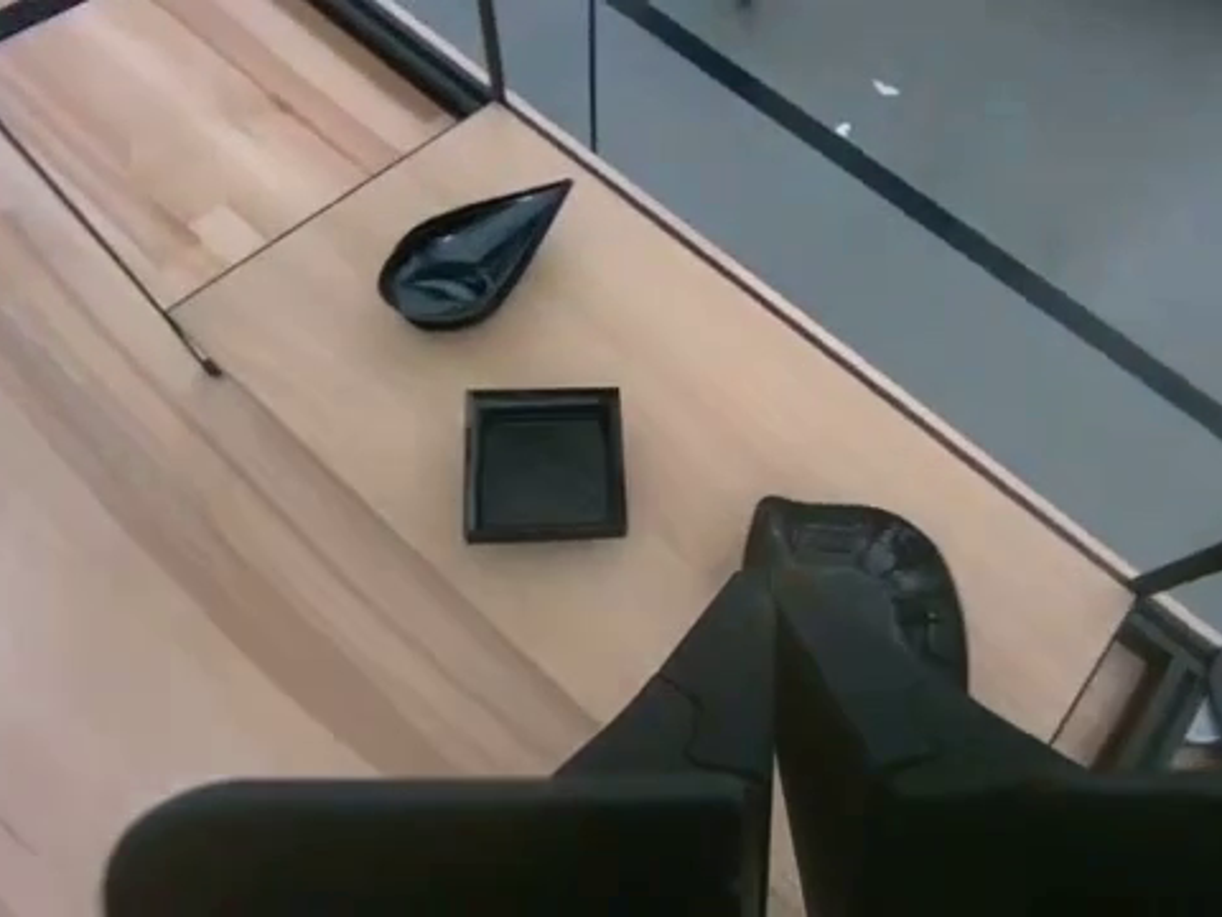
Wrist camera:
<question>Does a 5 inches opening suffice to grasp the square black plate at (543,475) across its width?</question>
<answer>yes</answer>
